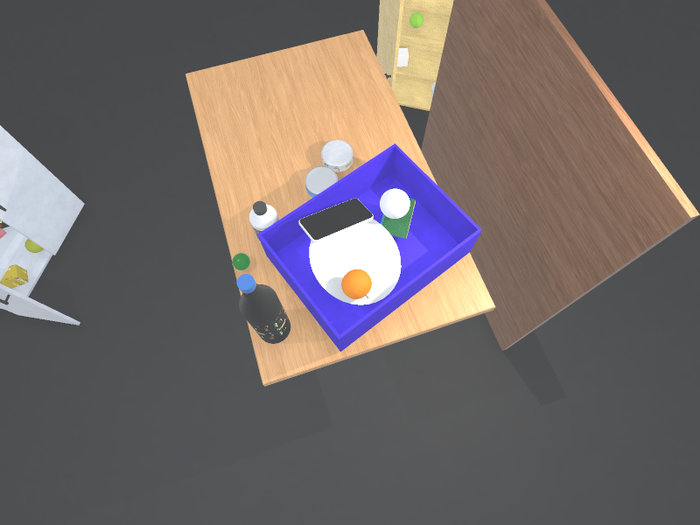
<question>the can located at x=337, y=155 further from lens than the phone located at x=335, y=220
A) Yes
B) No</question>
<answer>A)</answer>
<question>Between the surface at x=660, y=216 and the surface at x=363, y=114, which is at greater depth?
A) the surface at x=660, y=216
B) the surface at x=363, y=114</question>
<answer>B)</answer>
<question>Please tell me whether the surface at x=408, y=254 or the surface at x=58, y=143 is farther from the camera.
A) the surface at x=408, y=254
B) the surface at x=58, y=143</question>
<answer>B)</answer>
